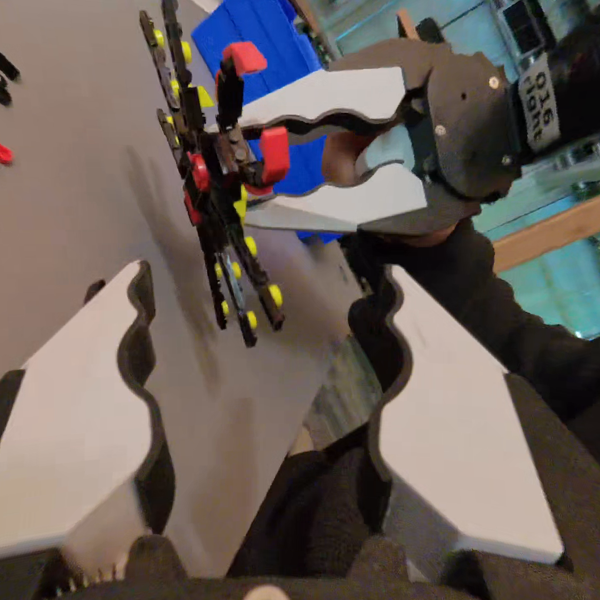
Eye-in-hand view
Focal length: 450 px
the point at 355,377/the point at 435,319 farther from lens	the point at 355,377
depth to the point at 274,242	47.0cm
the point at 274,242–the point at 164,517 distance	40.7cm
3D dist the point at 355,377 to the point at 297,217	305.4cm
